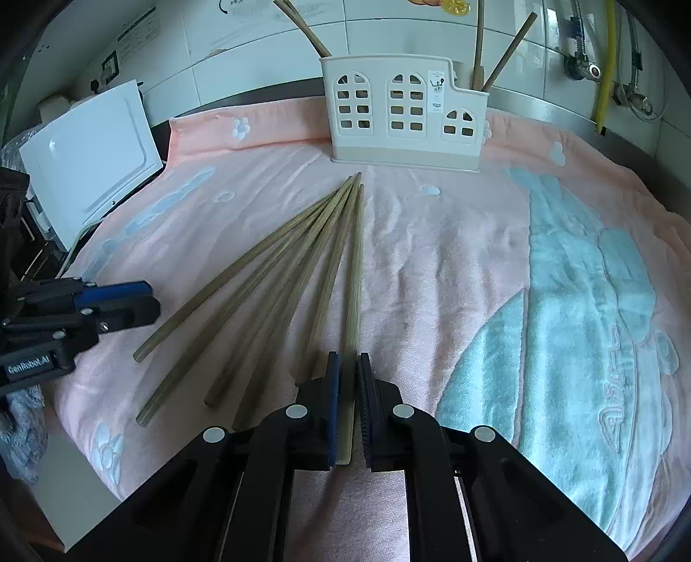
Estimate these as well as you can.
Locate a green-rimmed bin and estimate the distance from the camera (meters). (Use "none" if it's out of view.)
none
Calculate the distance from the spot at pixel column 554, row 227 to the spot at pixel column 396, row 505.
0.265 metres
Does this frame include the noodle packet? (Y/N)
N
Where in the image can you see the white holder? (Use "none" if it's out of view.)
column 405, row 113
